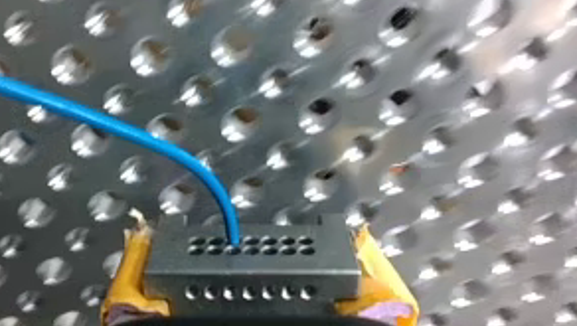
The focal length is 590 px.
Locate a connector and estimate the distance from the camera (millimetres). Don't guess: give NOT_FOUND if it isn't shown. (251, 249), 121 mm
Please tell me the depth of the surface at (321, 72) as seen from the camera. I'd estimate 147 mm.
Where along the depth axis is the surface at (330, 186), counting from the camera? Approximately 162 mm.
